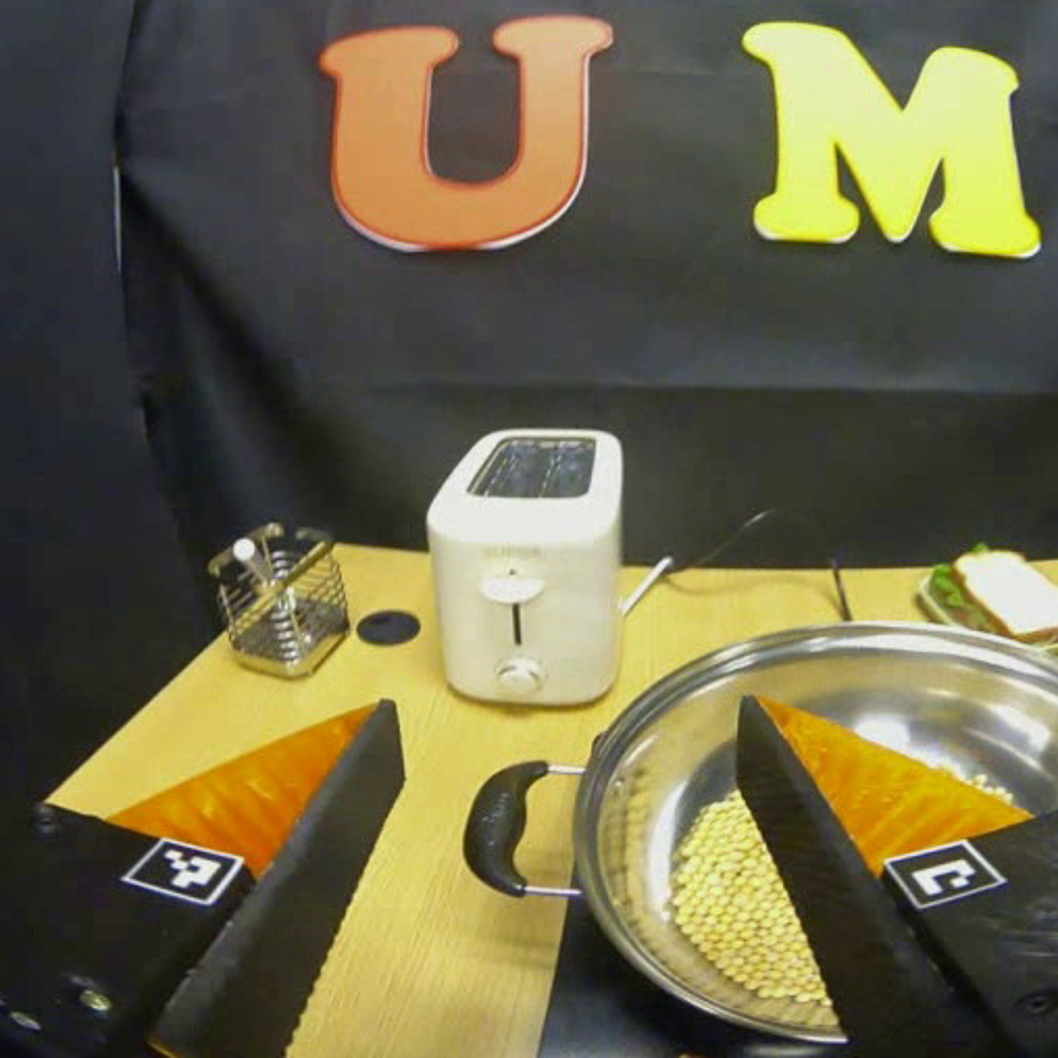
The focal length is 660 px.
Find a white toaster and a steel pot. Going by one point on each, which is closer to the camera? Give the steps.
White toaster: at (523, 515), depth ≈ 38.6 cm
Steel pot: at (950, 692), depth ≈ 27.5 cm
Compare the depths: 27.5 < 38.6
Answer: steel pot
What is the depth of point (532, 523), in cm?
37.7
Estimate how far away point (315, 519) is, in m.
0.710
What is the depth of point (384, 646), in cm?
46.8
